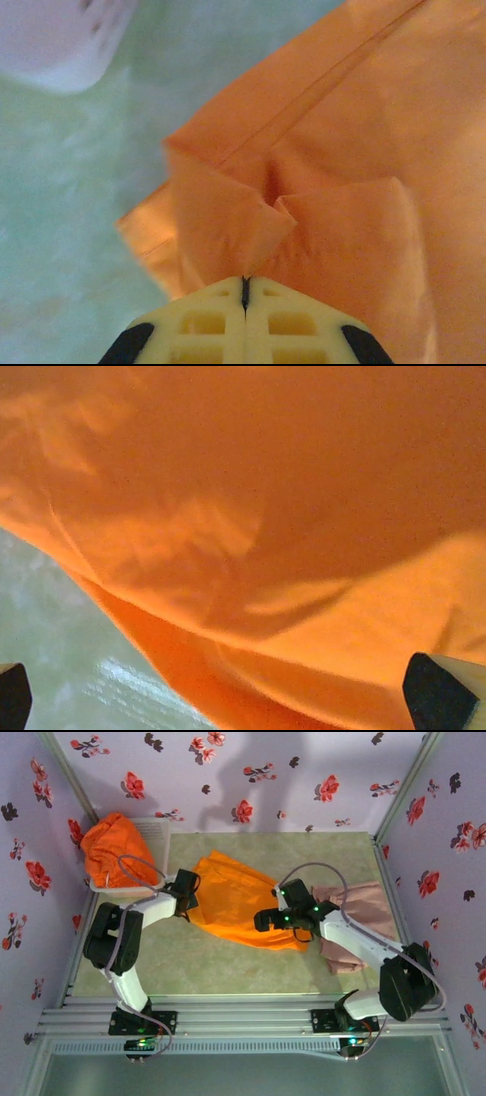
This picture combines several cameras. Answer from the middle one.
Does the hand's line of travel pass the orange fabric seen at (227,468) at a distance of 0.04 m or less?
Yes.

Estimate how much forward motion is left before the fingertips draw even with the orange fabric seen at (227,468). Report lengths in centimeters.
10.4 cm along the approach axis.

